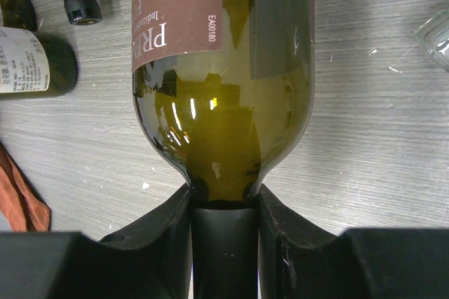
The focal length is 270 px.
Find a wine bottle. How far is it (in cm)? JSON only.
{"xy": [222, 56], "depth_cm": 8.3}
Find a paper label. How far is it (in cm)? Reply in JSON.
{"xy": [16, 46], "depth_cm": 26.2}
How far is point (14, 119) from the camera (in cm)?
42.5
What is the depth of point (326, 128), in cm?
20.2
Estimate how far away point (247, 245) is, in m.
0.10
